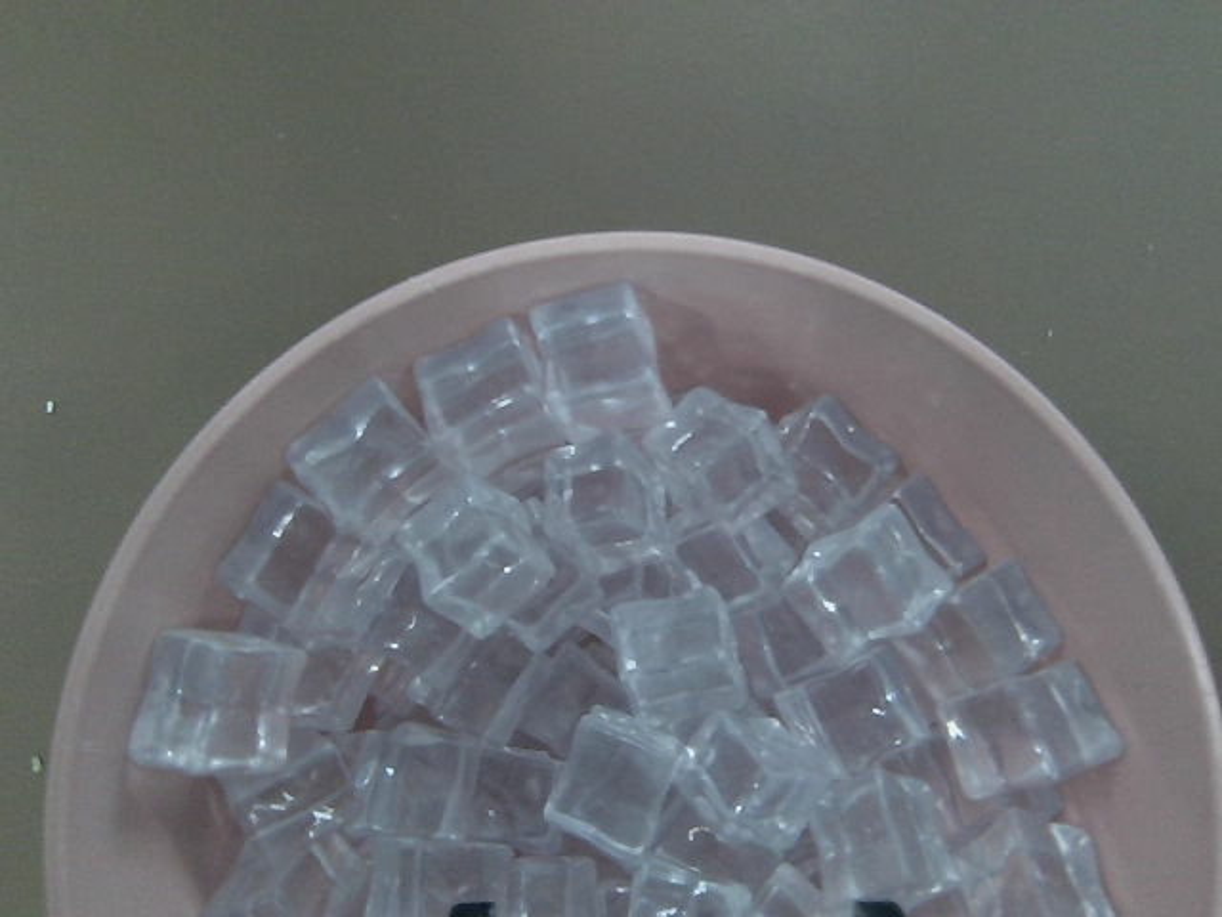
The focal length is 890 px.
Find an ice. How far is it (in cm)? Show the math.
Position in the image: (1033, 730)
Opposite edges: (956, 762), (1099, 703)
Apparent size = sqrt((1099 - 956)**2 + (762 - 703)**2) = 155 px
Real size ~ 3.1 cm
Depth = focal length * real size / apparent size = 890 * 3.1 / 155 = 17.8 cm
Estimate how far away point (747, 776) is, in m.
0.182
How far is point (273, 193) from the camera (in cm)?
25.9
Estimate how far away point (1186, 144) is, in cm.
26.7
